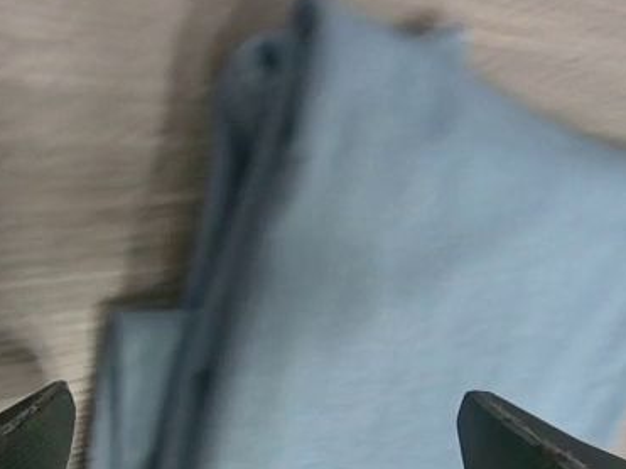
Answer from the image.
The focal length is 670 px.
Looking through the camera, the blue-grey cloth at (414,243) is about 18.1cm away.
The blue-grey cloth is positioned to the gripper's right.
